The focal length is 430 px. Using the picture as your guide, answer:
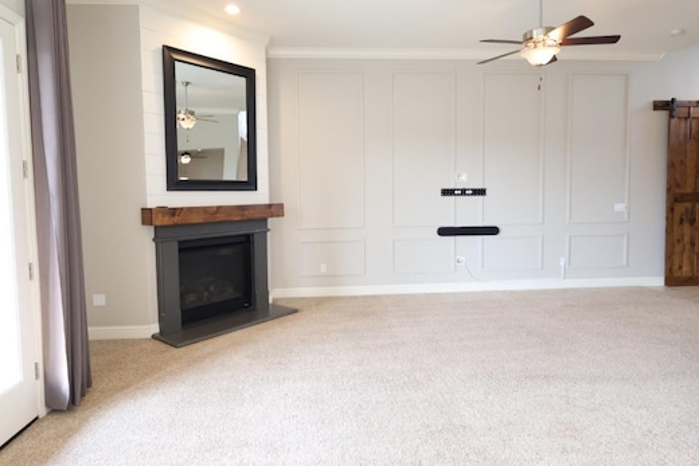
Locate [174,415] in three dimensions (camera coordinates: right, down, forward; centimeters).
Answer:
(-99, 103, 244)

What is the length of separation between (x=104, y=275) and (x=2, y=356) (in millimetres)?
1556

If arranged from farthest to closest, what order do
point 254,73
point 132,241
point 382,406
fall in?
point 254,73 → point 132,241 → point 382,406

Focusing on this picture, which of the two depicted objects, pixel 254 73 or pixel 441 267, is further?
pixel 441 267

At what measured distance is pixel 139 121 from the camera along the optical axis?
357 centimetres

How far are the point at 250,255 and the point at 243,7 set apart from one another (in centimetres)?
238

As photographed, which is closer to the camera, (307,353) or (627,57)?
(307,353)

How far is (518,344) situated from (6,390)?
343cm

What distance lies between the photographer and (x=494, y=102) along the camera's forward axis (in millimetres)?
5279

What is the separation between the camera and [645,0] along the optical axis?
153 inches

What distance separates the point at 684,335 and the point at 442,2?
3583mm

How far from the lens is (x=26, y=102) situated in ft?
7.41

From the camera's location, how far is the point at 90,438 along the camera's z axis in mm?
2213

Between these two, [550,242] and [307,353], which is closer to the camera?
[307,353]

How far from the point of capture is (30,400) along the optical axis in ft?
7.65

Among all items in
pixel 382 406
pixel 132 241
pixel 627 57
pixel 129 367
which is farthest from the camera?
pixel 627 57

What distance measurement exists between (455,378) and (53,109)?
9.66 feet

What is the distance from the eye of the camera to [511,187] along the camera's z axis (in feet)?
17.7

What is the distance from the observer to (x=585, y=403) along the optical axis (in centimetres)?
258

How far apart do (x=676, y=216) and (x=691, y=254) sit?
539 mm

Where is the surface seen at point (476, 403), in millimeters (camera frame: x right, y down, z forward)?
(748, 1006, 2588)

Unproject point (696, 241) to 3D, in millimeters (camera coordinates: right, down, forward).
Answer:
(4443, 99, 5614)

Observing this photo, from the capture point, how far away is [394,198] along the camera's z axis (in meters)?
5.27
